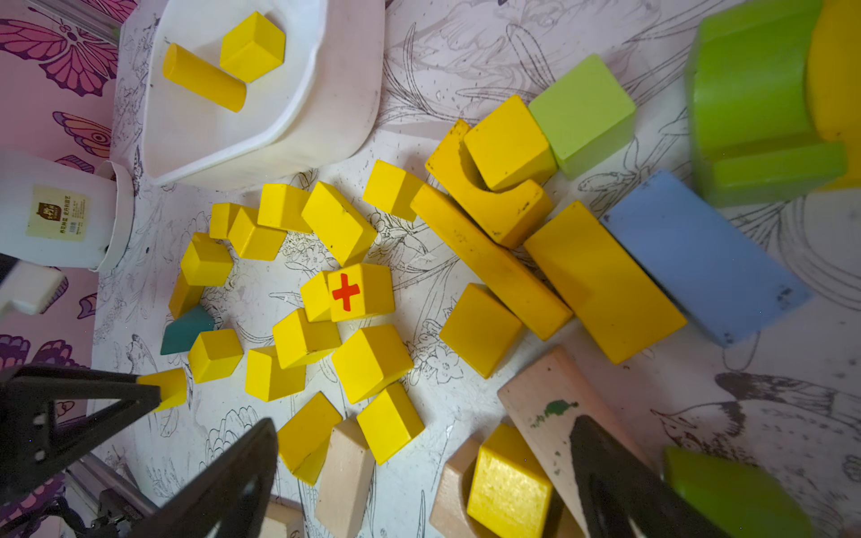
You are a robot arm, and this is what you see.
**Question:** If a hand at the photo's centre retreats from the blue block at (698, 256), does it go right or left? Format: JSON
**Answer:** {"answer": "left"}

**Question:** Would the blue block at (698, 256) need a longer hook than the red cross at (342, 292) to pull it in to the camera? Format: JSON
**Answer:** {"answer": "no"}

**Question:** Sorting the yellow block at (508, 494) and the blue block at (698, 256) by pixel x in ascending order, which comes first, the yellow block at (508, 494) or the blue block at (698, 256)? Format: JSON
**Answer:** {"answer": "the yellow block"}

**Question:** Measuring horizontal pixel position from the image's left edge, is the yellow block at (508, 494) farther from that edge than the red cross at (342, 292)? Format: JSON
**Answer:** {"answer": "yes"}

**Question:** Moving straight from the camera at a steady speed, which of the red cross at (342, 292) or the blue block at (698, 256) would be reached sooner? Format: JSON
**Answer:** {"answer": "the blue block"}

